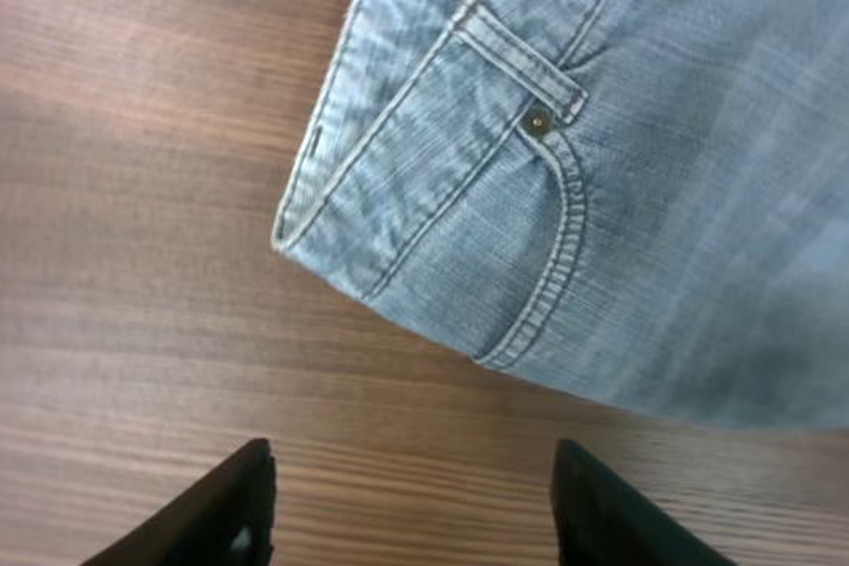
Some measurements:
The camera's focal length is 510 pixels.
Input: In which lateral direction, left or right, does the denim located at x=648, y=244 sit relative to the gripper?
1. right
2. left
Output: 1
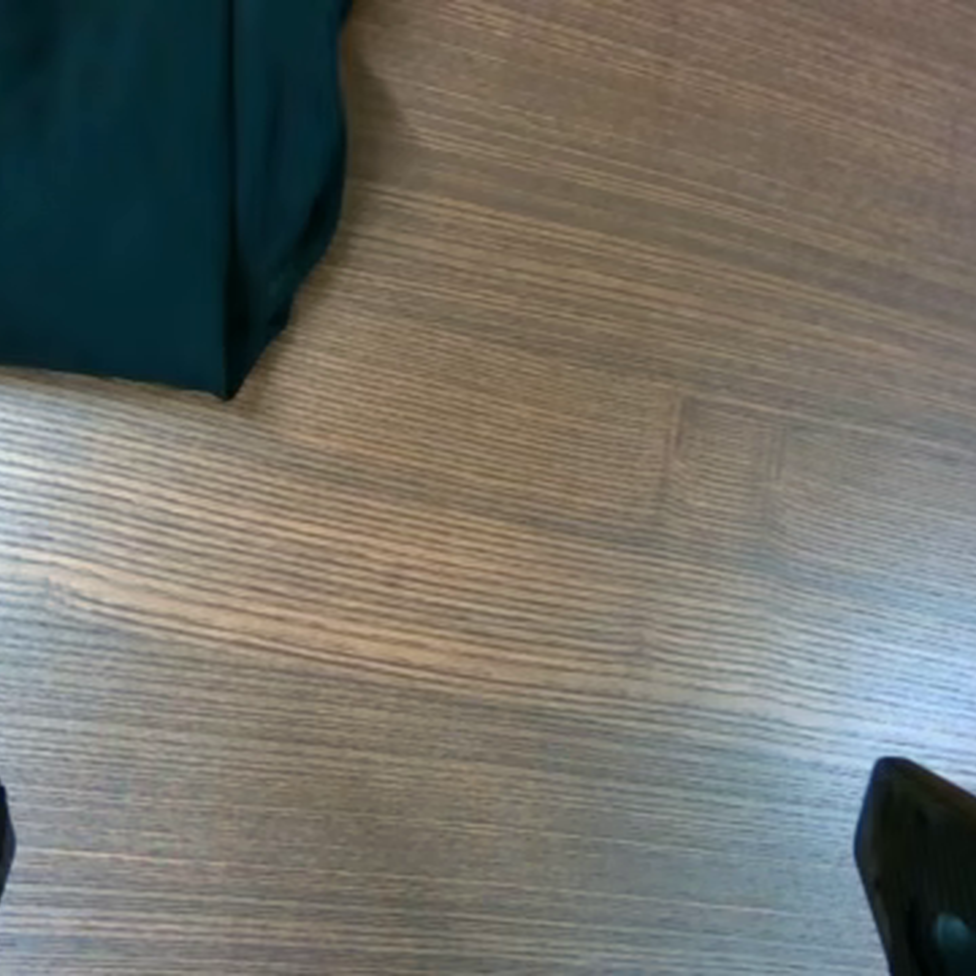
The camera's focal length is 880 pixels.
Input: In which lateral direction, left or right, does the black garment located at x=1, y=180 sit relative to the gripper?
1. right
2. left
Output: 2
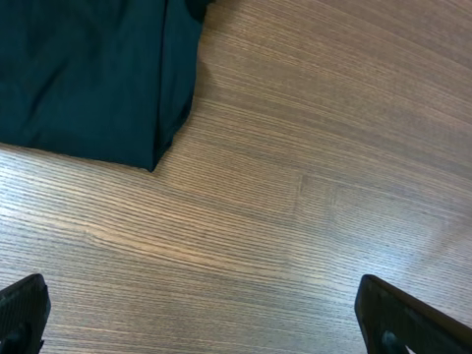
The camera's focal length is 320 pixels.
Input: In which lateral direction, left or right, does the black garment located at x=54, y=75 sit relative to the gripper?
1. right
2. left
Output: 2
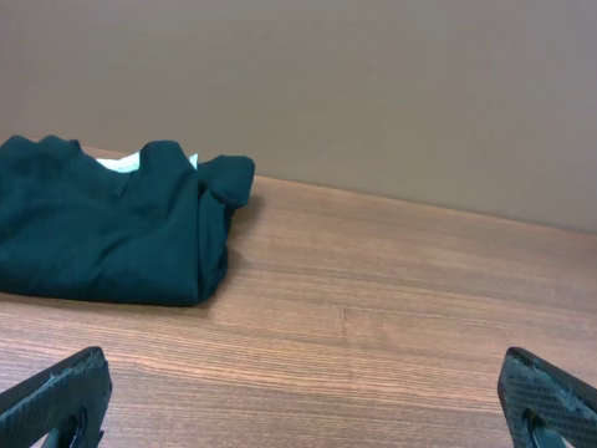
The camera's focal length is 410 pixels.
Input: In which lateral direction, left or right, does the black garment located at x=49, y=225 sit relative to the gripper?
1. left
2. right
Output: 1
